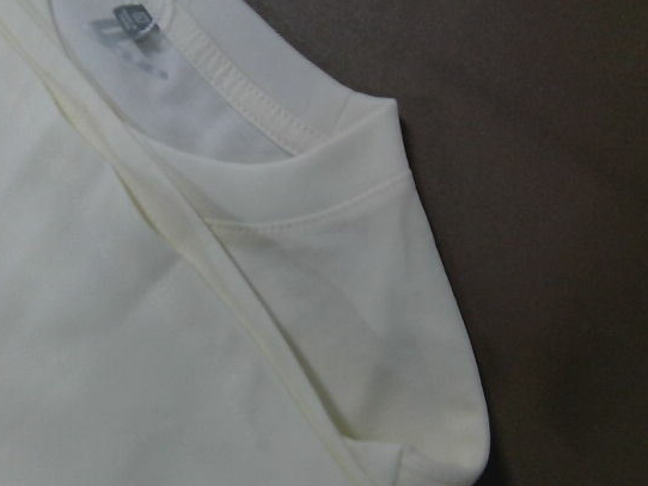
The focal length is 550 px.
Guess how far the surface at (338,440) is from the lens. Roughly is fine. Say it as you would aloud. seven inches
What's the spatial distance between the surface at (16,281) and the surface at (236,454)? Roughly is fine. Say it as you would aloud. four inches
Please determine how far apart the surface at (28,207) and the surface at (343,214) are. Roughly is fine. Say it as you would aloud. five inches
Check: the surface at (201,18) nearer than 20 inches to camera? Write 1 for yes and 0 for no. 1
